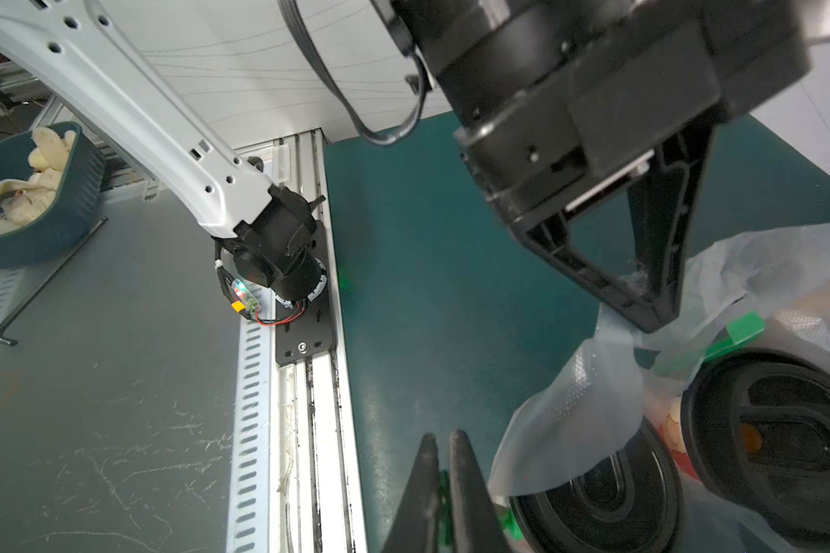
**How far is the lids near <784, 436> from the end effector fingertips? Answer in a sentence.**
I estimate 20.3 cm.

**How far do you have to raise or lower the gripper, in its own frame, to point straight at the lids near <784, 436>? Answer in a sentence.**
Move 6.6 cm down.

